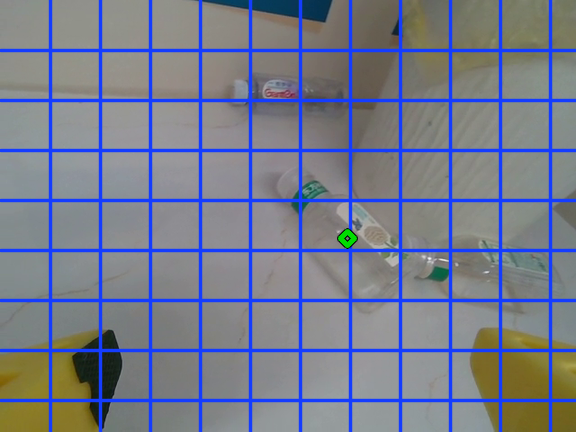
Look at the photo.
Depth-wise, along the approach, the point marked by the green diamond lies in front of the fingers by 8.2 inches.
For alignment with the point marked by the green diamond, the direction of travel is right.
